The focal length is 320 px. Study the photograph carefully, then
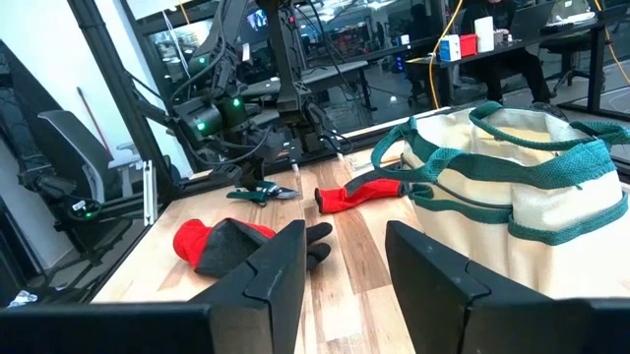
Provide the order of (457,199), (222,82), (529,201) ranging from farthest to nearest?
(222,82) → (457,199) → (529,201)

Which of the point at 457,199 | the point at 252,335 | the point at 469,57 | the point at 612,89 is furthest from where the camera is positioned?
the point at 612,89

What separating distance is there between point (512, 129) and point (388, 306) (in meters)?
0.208

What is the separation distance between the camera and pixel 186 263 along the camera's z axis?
481 mm

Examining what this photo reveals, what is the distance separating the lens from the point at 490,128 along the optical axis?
309mm

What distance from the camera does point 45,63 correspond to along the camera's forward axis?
2865 millimetres

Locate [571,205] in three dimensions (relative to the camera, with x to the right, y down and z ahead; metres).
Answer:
(0.154, 0.017, 0.194)

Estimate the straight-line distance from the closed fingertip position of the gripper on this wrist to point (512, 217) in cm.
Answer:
15.9

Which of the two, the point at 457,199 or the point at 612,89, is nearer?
the point at 457,199

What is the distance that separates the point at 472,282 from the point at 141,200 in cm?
87.7

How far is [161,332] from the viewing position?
0.035m

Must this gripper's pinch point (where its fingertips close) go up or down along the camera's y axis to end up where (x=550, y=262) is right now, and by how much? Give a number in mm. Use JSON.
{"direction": "down", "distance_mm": 36}

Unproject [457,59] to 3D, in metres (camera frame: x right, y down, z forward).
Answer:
(1.067, -0.927, 2.470)

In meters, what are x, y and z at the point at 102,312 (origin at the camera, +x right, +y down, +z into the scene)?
(-0.024, 0.015, 0.035)

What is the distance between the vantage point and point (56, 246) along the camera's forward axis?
8.713 ft

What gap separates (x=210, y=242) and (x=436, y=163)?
0.350m

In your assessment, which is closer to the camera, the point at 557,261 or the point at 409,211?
the point at 557,261

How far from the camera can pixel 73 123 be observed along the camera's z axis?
2.161m

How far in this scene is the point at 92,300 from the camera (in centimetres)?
44.9

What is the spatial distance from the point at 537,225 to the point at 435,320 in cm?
17.1

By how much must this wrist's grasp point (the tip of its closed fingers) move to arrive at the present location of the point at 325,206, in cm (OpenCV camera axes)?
(-0.3, 2.6, 40.4)

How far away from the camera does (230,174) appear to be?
0.553m

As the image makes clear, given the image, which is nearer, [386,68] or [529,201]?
[529,201]

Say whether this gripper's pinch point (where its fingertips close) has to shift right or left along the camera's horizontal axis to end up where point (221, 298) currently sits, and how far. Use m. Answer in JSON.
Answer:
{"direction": "left", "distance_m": 0.029}

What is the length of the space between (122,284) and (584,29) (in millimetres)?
3484

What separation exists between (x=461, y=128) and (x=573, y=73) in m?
4.231

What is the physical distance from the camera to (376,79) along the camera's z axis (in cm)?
364.4
